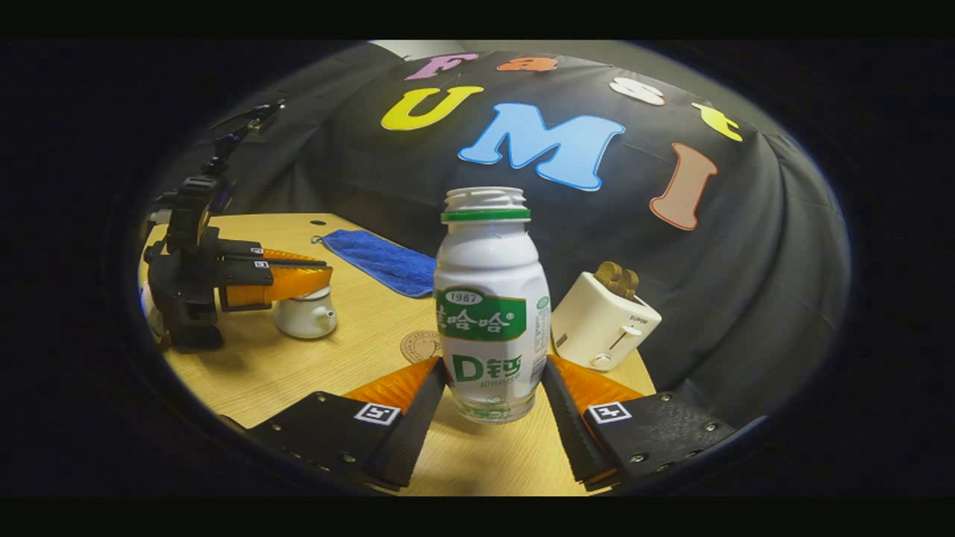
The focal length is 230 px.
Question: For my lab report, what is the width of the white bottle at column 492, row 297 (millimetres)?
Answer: Somewhere near 55 millimetres.

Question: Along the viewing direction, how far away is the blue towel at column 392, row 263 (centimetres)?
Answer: Depth: 44.5 centimetres.

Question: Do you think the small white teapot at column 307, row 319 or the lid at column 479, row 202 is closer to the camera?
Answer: The lid is closer.

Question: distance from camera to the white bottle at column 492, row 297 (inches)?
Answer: About 3.7 inches from the camera.

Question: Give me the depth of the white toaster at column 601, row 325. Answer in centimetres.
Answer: 28.9 centimetres or so.

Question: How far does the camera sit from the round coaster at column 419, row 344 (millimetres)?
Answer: It's 286 millimetres away.

